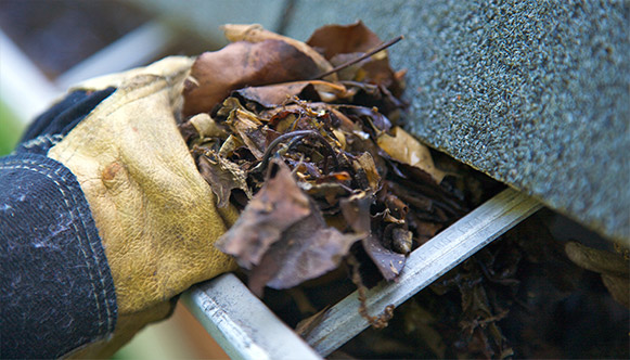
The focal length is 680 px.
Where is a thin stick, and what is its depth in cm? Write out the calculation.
Pixel: (361, 58)
Edge pixels: (311, 79), (403, 37)
Span in the image = √((403 - 311)² + (79 - 37)²) = 101 px
Real span ≈ 5.4 cm
Distance from the camera = focal length · real span / span in the image = 680 · 5.4 / 101 = 36.4 cm
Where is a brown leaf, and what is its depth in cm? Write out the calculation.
Pixel: (243, 72)
Edge pixels: (184, 89), (306, 54)
Span in the image = √((306 - 184)² + (89 - 54)²) = 127 px
Real span ≈ 6.6 cm
Distance from the camera = focal length · real span / span in the image = 680 · 6.6 / 127 = 35.3 cm
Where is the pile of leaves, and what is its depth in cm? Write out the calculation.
Pixel: (312, 154)
Edge pixels: (226, 26), (401, 269)
Span in the image = √((401 - 226)² + (269 - 26)²) = 299 px
Real span ≈ 14.4 cm
Distance from the camera = focal length · real span / span in the image = 680 · 14.4 / 299 = 32.7 cm
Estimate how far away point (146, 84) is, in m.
0.360
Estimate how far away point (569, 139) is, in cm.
28.4
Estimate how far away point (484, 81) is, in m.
0.332
